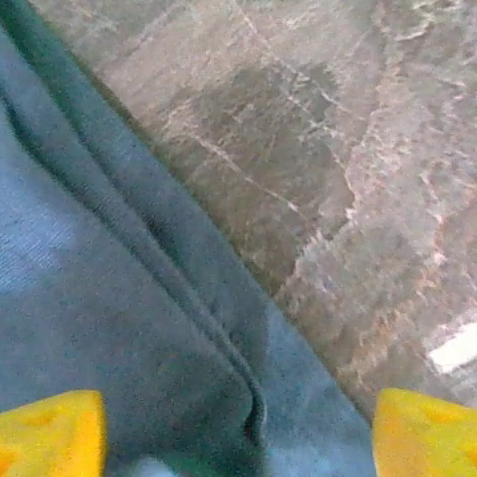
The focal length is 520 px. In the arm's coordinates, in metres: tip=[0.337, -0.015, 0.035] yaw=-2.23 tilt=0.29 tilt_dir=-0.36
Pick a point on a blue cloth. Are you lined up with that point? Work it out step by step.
Blue cloth: pixel (9, 257)
Where the gripper would land: (246, 375)
Offset right in the picture ≈ -0.050 m
Offset up in the picture ≈ 0.023 m
Picture right, in the arm's axes = (cos(yaw), sin(yaw)) = (cos(-2.23), sin(-2.23)) = (-0.612, -0.790)
Picture up, in the arm's axes = (-sin(yaw), cos(yaw)) = (0.790, -0.612)
Move = offset right × picture right + offset up × picture up = -0.050 × (-0.612, -0.790) + 0.023 × (0.790, -0.612) = (0.049, 0.025) m
Target = tip + move = (0.337, -0.015) + (0.049, 0.025) = (0.386, 0.010) m
Distance to move = √(0.049² + 0.025²) = 0.055 m
Lined up (within 0.02 m)? 0.055 ≥ 0.02, so no
